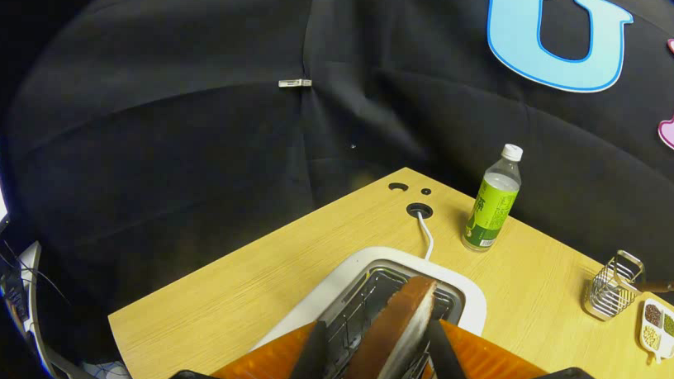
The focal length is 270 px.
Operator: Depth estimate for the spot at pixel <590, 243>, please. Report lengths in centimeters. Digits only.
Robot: 39.2
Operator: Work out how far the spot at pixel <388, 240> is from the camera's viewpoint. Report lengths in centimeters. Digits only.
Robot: 45.7
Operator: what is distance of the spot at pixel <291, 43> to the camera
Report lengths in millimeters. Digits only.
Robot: 628
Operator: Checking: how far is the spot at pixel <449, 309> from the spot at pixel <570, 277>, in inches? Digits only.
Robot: 15.6
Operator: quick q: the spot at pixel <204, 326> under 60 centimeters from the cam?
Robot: Yes
